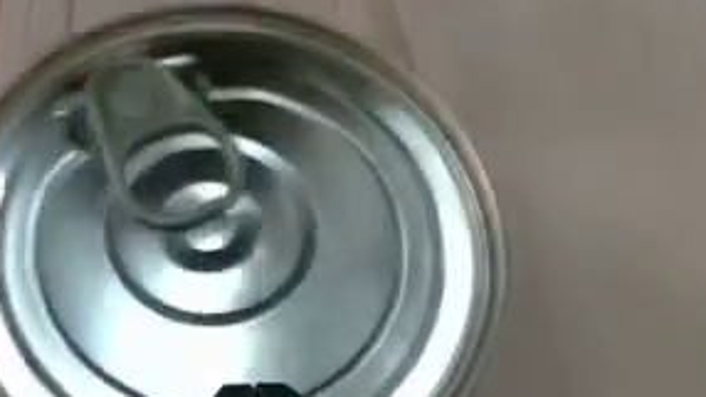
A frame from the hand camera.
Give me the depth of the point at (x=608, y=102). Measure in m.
0.204 metres.
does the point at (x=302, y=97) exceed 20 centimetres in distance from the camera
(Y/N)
N.
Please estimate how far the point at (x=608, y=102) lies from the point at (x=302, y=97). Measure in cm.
9.5 centimetres.
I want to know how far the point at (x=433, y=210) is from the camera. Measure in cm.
13.2 centimetres.
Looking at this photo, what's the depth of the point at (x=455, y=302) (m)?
0.126 metres.
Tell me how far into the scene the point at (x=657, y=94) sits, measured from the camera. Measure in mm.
207 millimetres.
